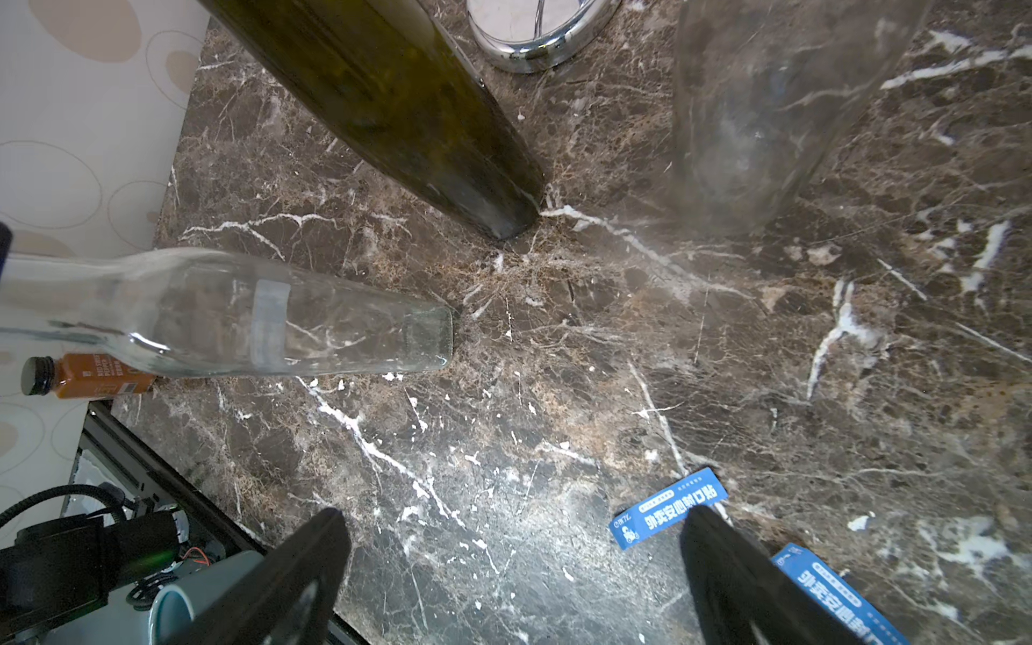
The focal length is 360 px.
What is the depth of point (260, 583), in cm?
6.7
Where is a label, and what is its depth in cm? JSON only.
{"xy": [664, 509], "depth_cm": 24.5}
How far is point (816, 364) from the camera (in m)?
0.220
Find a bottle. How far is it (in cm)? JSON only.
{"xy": [367, 61], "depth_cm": 14.3}
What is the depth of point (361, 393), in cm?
35.7
